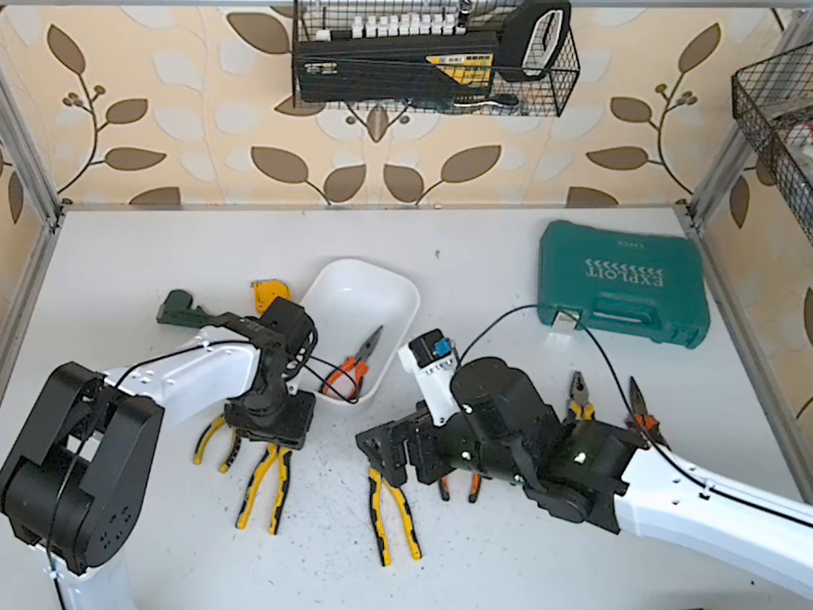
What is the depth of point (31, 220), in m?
1.241
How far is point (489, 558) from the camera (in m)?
0.852
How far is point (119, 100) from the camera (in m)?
1.094
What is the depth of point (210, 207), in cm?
126.3
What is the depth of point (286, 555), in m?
0.855
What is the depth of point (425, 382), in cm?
70.7
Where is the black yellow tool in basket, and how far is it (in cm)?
(478, 52), 82.2 cm
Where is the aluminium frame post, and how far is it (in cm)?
(55, 201), 125.1 cm
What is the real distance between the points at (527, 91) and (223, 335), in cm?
55.5
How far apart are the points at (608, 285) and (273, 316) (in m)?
0.571
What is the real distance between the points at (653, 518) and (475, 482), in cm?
39.2
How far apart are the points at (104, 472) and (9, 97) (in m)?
0.809
